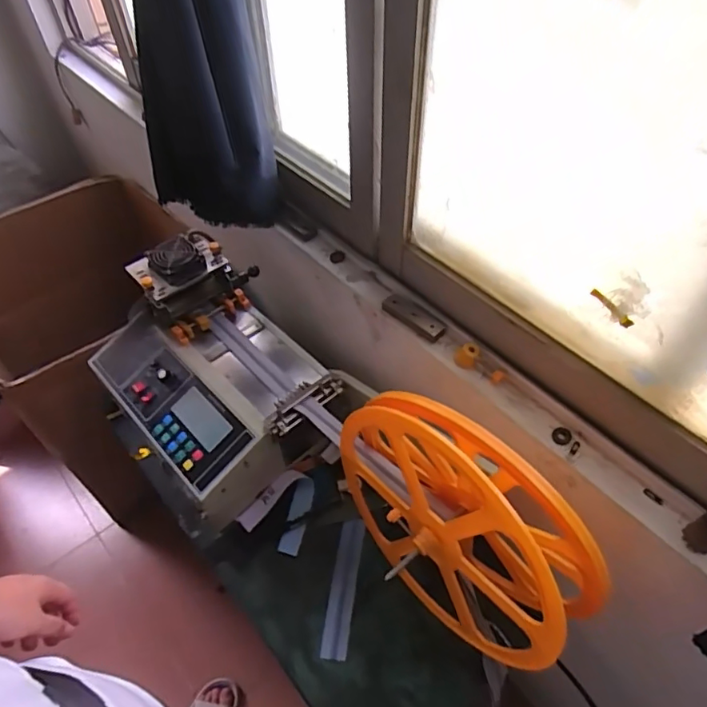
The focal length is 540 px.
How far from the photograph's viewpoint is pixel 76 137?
141.8 cm

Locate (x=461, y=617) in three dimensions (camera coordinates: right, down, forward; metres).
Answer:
(0.142, 0.346, 0.680)

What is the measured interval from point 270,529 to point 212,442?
0.605 feet

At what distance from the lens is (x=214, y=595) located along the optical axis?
4.139 feet

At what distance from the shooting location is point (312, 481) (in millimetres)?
926

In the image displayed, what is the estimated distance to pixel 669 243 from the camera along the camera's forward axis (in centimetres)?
49.9

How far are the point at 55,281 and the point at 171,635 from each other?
2.922 ft

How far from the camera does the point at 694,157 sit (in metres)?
0.450

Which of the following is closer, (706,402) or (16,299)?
(706,402)

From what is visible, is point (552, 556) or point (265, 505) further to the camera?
point (265, 505)

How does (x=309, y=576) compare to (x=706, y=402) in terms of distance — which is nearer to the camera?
(x=706, y=402)

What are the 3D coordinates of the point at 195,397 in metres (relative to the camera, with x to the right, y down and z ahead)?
(-0.263, 0.075, 0.890)

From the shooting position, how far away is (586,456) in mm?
664

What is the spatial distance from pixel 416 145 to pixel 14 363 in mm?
1191

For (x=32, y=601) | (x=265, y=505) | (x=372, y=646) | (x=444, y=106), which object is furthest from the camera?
(x=265, y=505)

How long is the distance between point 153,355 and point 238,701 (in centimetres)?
76.6

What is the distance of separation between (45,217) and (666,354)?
1314 millimetres

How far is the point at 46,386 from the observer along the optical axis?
0.999 m

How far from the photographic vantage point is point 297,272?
3.052 ft

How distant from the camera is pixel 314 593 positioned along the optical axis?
839mm

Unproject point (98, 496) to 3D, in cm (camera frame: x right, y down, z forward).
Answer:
(-63.0, 35.4, 130.5)

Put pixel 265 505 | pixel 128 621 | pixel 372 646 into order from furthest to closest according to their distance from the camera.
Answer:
pixel 128 621, pixel 265 505, pixel 372 646

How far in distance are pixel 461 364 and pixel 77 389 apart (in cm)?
71.8
